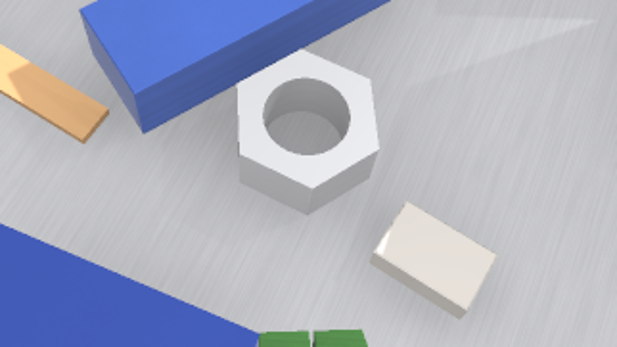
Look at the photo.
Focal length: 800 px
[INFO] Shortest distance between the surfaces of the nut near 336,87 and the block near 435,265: 1.4 cm
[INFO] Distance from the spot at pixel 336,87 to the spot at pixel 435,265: 5.6 cm
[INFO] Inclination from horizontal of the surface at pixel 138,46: 0°
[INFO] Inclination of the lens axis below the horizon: 66°
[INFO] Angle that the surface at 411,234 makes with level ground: 0°
